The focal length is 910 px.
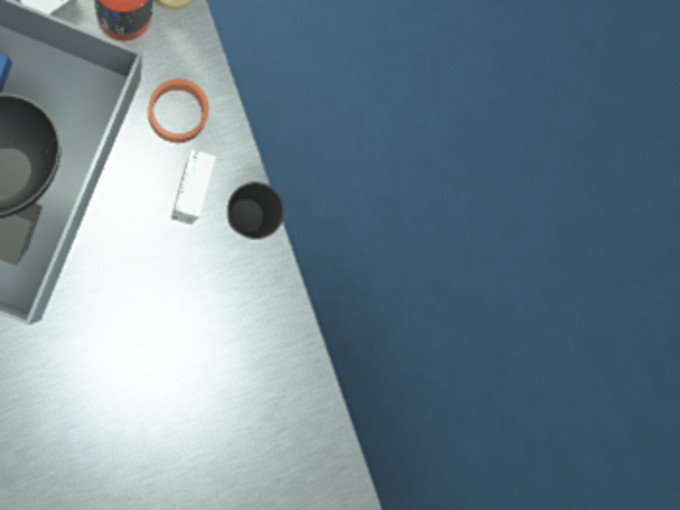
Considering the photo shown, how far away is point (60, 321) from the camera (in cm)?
132.7

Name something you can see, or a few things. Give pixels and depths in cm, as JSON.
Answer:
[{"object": "box", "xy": [192, 188], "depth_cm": 120.3}]

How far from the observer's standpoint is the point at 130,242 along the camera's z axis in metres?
1.354

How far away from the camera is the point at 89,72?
1345mm

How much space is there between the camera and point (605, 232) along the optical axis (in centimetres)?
253.0

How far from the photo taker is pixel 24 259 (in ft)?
4.311

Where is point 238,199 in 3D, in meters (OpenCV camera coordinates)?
(-0.155, -0.083, 1.376)

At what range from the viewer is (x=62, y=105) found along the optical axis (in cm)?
133.4

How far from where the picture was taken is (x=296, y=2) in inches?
93.11

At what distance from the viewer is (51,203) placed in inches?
52.19

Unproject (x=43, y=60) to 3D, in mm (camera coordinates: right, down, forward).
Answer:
(-454, -298, 1329)
